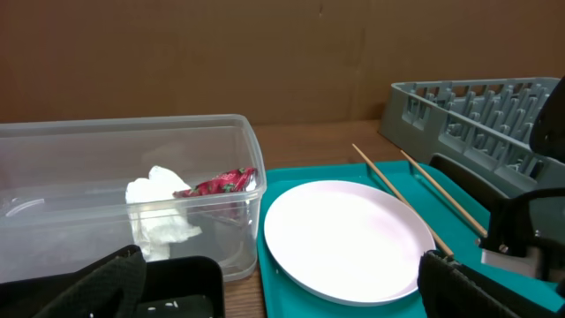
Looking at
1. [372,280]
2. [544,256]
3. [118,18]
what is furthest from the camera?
[118,18]

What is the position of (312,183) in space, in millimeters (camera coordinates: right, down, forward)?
(39, 32, 395)

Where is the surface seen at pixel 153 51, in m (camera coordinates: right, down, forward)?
(-0.238, -0.197, 0.519)

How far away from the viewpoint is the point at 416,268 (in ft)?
0.953

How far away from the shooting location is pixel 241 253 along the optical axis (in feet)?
0.893

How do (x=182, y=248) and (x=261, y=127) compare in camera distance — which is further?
(x=261, y=127)

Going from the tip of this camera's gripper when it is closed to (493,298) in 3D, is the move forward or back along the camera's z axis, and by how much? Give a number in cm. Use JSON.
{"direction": "back", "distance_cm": 3.1}

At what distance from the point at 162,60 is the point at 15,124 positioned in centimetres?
26.1

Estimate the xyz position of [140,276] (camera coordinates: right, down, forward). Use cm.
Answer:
(-4.7, 3.8, 9.3)

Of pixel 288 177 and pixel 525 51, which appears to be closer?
pixel 288 177

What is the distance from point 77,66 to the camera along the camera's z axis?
0.507m

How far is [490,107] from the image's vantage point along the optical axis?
0.618 meters

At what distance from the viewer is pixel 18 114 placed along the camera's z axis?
0.528 m

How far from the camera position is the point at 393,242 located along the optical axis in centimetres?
32.7

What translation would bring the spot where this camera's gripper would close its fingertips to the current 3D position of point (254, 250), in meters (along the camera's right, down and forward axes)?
(-0.027, 0.054, 0.184)

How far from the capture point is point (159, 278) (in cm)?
24.9

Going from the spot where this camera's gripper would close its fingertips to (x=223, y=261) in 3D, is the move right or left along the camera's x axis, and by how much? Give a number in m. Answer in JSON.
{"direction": "left", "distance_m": 0.056}

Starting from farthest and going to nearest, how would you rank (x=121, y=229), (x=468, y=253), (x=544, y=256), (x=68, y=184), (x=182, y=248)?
(x=68, y=184) → (x=468, y=253) → (x=182, y=248) → (x=121, y=229) → (x=544, y=256)

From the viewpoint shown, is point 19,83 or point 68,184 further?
point 19,83

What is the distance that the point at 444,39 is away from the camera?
62.0 cm

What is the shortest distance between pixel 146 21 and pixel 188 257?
436 millimetres

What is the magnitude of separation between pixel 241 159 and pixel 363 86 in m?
0.383

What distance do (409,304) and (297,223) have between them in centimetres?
14.2

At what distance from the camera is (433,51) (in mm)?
630

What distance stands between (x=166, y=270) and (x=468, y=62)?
74.8 centimetres

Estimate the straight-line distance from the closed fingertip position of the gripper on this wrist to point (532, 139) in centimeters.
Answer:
16.3

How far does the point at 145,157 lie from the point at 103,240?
177 millimetres
